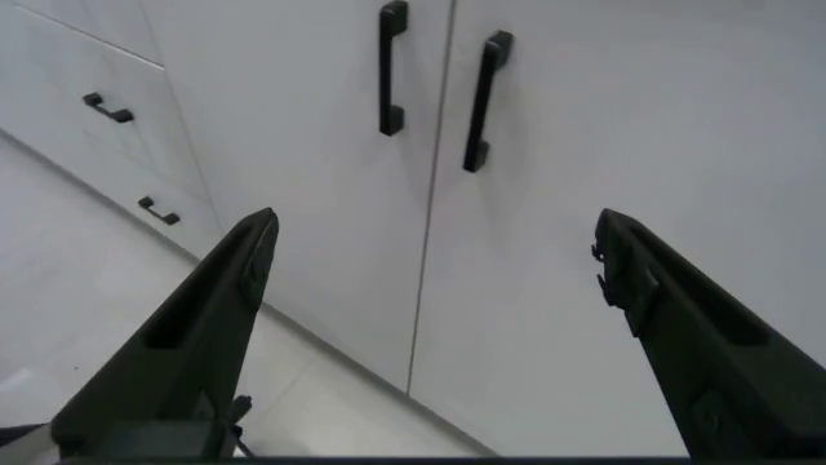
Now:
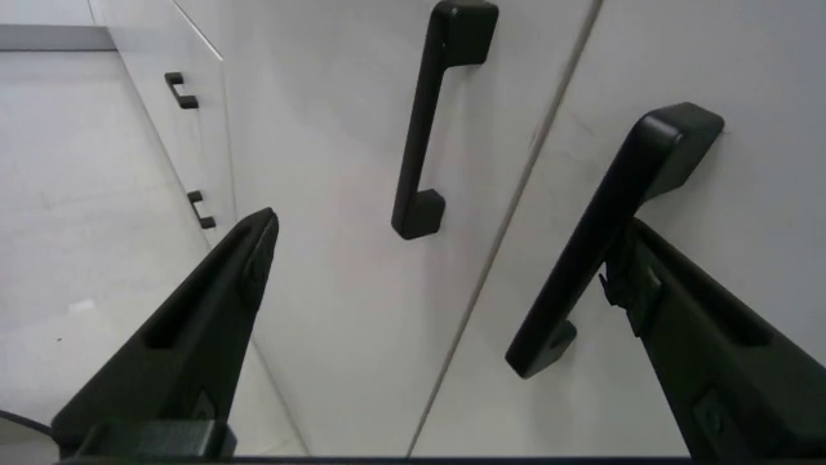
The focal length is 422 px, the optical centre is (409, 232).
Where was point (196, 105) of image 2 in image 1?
[131, 117]
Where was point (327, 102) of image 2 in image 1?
[297, 77]
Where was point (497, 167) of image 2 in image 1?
[428, 82]
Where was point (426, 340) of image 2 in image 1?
[412, 196]
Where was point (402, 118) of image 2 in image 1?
[363, 73]
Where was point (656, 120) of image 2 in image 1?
[487, 47]
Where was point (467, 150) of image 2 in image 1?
[409, 79]
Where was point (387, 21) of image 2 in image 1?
[338, 20]
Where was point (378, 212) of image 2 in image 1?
[359, 134]
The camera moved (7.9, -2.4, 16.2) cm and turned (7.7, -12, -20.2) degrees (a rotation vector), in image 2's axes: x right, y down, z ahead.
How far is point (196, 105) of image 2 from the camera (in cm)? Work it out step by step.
Match in image 1: (131, 117)
Lens distortion: small
Without the rotation = (131, 117) rotated by (-7.7, 12, 20.2) degrees = (288, 120)
Disparity in x = 288 − 196 = 92 px
Pixels from centre = 288 − 409 = -121 px
Depth = (focal length × move right − pixels from centre × move ahead) ÷ disparity = (422 × 7.9 − (-121) × 16.2) ÷ 92 = (3333.8 − (-1960.2)) ÷ 92 = 5294 ÷ 92 = 57.5 cm
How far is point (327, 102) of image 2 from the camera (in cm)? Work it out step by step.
Match in image 1: (297, 77)
Lens distortion: small
Without the rotation = (297, 77) rotated by (-7.7, 12, 20.2) degrees = (436, 128)
Disparity in x = 436 − 327 = 109 px
Pixels from centre = 436 − 409 = 27 px
Depth = (focal length × move right − pixels from centre × move ahead) ÷ disparity = (422 × 7.9 − 27 × 16.2) ÷ 109 = (3333.8 − 437.4) ÷ 109 = 2896.4 ÷ 109 = 26.6 cm
